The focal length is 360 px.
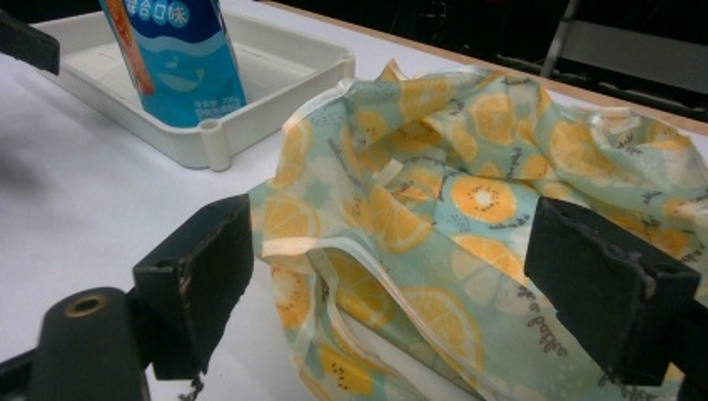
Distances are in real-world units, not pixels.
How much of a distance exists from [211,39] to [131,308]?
0.240m

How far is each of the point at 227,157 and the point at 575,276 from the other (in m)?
0.248

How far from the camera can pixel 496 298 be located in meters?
0.129

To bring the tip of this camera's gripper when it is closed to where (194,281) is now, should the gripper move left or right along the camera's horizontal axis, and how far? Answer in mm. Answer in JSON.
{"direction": "left", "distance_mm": 37}

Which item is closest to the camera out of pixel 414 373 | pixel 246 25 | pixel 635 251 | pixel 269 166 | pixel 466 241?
pixel 635 251

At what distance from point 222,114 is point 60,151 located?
13.5cm

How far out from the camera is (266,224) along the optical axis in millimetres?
155

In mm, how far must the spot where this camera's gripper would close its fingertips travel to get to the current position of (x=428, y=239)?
52

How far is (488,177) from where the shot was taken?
27.0 centimetres

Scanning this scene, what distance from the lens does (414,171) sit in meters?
0.265

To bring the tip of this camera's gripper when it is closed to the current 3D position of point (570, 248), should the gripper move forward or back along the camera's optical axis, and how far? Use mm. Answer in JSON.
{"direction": "back", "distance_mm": 32}

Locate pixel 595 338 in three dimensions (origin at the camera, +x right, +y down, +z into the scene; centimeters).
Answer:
(5.0, 2.8, 7.4)

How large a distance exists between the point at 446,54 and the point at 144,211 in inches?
18.02

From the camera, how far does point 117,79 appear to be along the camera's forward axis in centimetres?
39.0

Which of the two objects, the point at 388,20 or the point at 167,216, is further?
the point at 388,20

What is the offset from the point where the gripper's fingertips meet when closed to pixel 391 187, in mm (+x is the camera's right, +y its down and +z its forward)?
(18, -15, 146)

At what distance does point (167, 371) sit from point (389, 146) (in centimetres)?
20.7

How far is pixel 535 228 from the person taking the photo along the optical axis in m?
0.093

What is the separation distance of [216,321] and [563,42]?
184.5 cm

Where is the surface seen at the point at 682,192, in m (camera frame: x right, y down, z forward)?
(0.185, -0.004, 0.202)

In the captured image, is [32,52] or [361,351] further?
[32,52]

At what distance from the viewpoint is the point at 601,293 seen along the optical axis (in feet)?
0.234

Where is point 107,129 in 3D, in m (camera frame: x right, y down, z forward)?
(-0.216, -0.062, 0.317)

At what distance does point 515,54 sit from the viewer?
68.27 inches

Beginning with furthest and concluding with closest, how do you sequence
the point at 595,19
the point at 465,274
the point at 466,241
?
the point at 595,19
the point at 466,241
the point at 465,274

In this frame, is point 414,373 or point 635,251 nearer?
point 635,251

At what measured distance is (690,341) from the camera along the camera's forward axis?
0.061 meters
